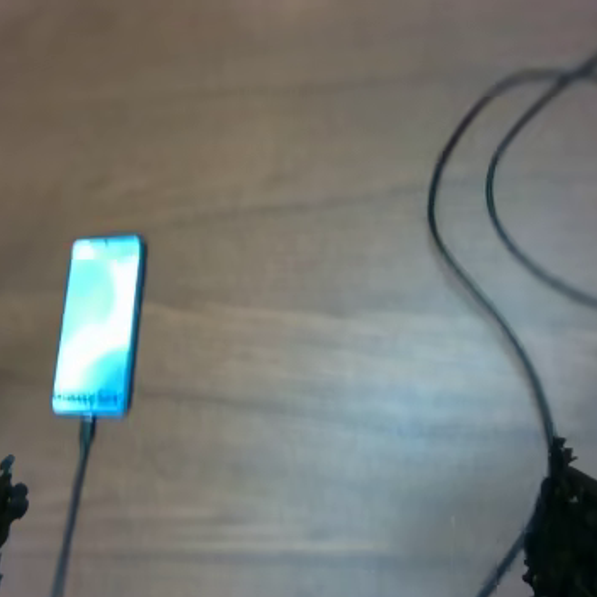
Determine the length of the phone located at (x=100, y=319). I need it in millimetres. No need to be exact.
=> 161
